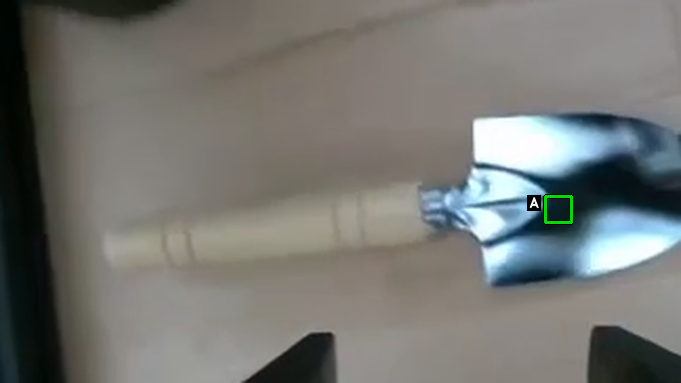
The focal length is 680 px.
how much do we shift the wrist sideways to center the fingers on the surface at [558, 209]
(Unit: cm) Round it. 3 cm to the right
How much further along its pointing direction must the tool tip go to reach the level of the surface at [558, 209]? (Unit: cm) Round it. approximately 8 cm
